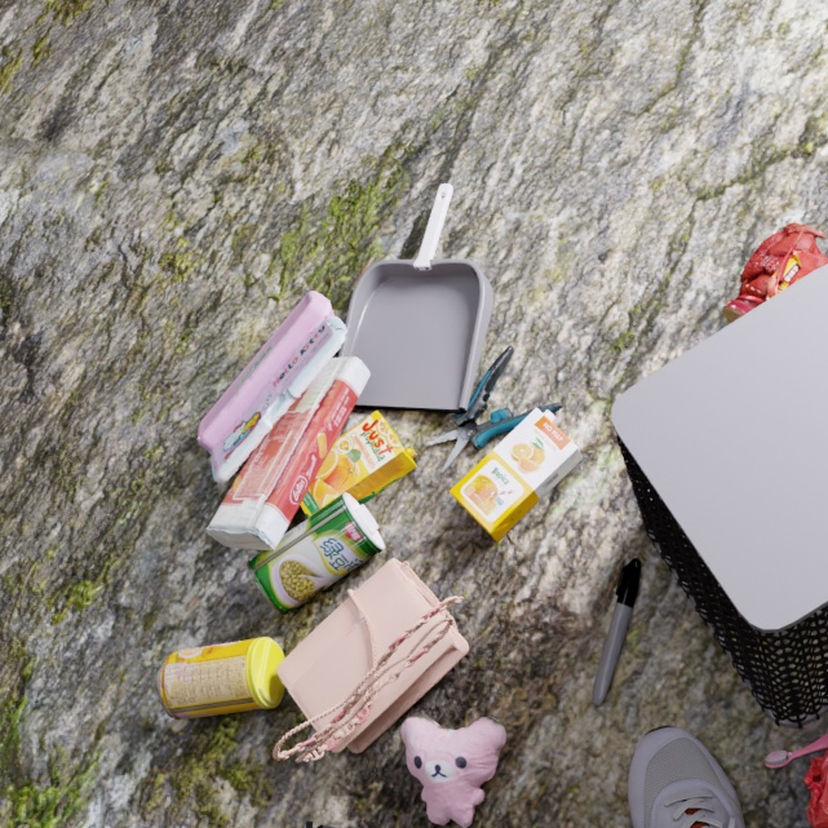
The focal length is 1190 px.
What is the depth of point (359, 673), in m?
0.980
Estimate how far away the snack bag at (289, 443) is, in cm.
117.6
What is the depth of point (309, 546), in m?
1.118
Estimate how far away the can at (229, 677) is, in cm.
112.7
